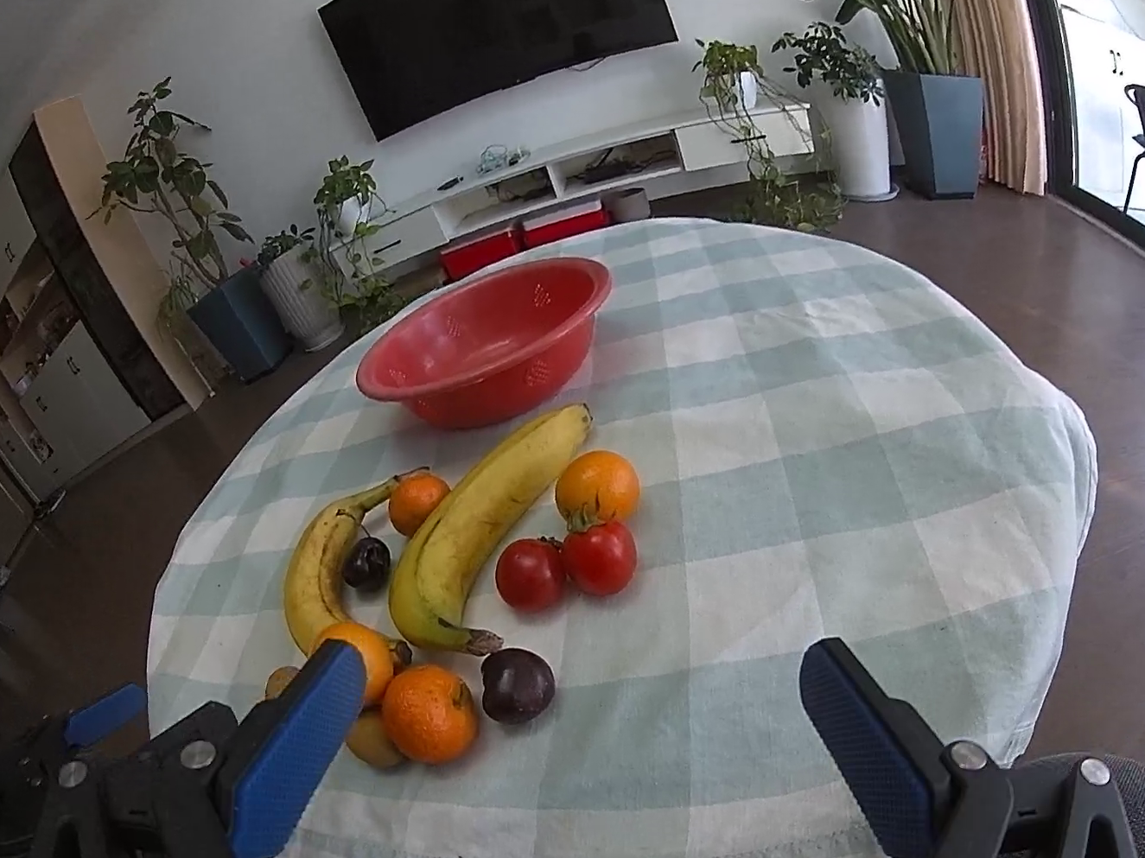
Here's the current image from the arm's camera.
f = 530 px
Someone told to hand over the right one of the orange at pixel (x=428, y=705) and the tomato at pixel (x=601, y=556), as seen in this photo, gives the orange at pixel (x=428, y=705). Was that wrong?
Yes.

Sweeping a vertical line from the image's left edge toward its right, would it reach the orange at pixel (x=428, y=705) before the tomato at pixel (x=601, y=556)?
Yes.

